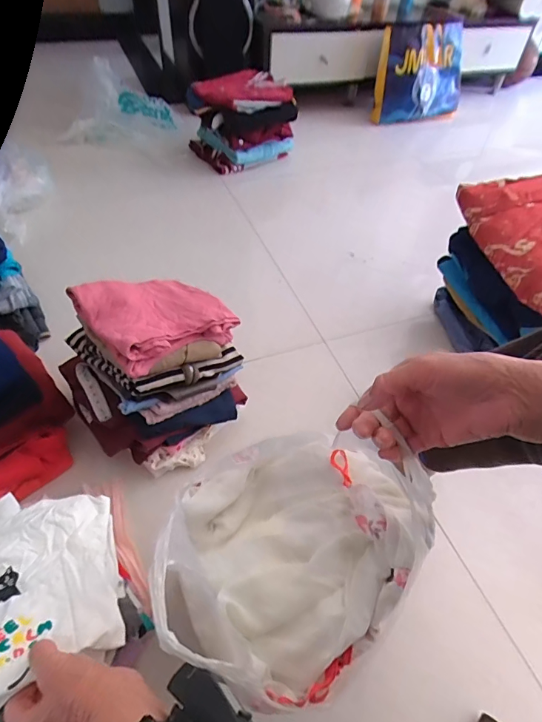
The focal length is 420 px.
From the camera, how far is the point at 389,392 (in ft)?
1.032

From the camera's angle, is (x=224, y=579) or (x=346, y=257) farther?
(x=346, y=257)

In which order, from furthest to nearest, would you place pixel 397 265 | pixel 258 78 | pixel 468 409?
pixel 258 78, pixel 397 265, pixel 468 409

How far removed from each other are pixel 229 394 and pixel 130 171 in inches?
54.60

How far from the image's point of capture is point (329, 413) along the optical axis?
2.901 feet

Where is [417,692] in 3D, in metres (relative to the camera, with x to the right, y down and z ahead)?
(0.195, 0.441, 0.553)

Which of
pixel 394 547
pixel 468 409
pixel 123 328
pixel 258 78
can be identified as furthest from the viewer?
pixel 258 78

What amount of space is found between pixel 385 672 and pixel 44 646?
44.0cm

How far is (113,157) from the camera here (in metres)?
1.682

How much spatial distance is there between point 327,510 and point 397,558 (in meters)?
0.087

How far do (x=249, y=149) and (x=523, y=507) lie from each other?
4.687 ft

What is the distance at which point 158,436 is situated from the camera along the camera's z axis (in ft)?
2.169

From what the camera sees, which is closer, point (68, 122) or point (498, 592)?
point (498, 592)

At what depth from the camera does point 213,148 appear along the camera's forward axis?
1.551 meters

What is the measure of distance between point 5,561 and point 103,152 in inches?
64.86

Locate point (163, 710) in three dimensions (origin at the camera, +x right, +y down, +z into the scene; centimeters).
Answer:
(-8.3, 26.9, 32.0)

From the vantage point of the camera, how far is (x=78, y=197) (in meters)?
1.773

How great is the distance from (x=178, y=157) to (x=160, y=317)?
124.6 cm

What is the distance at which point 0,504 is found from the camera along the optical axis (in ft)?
1.781

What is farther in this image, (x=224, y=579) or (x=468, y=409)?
(x=224, y=579)

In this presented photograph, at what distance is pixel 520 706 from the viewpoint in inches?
21.23

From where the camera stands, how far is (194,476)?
732 mm

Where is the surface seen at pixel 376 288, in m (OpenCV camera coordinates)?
(0.309, -0.214, 1.218)
